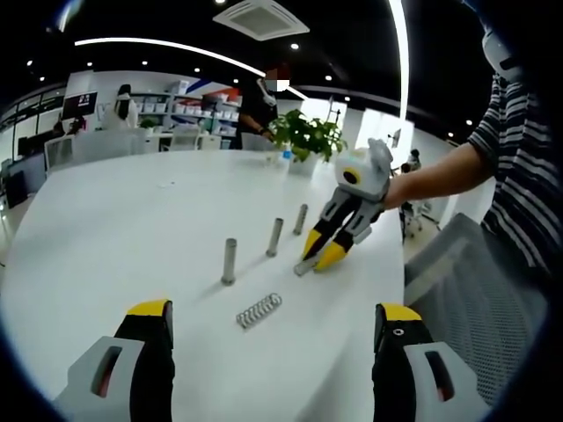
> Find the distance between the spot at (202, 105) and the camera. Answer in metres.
3.09 m
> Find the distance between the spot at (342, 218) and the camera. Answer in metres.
0.28 m
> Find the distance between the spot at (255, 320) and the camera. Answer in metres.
0.16 m
